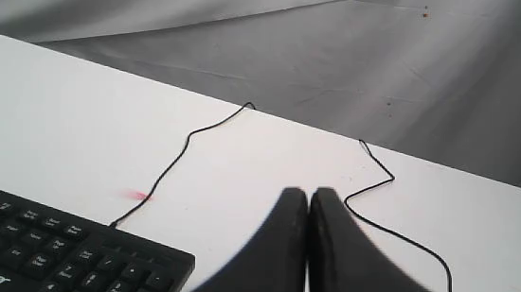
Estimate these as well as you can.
1. I need to line up with the keyboard located at (80,278). How far sideways in inches? Answer in JSON. Positive means right.
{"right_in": -6.1}
2. Along the approach axis only, how far from the fingertips to the keyboard located at (80,278) in inches? Answer in JSON.
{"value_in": 6.7}
